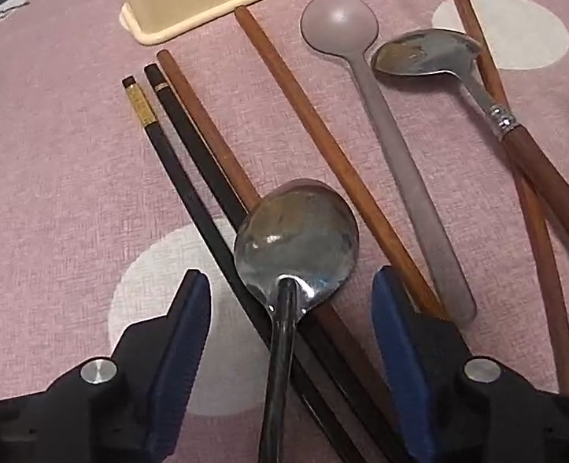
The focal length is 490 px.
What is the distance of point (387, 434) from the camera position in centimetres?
12.0

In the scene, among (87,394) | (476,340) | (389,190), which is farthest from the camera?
(389,190)

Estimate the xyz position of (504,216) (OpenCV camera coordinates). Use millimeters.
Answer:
(74, -3, 152)

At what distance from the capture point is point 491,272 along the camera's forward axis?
0.467 ft

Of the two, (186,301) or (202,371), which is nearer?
(186,301)

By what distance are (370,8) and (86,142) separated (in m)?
0.148

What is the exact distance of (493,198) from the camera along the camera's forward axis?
15.6 centimetres

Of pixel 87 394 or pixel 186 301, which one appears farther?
pixel 186 301

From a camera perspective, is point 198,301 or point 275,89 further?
point 275,89

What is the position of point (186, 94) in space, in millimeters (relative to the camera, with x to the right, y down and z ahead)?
(-44, -60, 205)

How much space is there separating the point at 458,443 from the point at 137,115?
18.5 cm

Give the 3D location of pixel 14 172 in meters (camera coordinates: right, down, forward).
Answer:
(-0.128, -0.024, 0.202)

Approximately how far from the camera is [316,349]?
136 mm

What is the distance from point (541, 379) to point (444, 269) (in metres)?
0.046

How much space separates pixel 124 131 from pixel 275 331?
0.122 meters

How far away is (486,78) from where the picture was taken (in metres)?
0.184

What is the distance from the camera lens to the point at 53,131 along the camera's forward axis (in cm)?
21.3

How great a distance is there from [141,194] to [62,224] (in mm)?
36

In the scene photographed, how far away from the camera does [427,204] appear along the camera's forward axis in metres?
0.157

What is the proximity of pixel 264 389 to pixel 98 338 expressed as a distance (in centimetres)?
5.9

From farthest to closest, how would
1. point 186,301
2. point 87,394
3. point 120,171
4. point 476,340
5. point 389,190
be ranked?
point 120,171
point 389,190
point 476,340
point 186,301
point 87,394

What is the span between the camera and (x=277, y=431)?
0.403ft

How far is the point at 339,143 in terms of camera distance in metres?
0.181
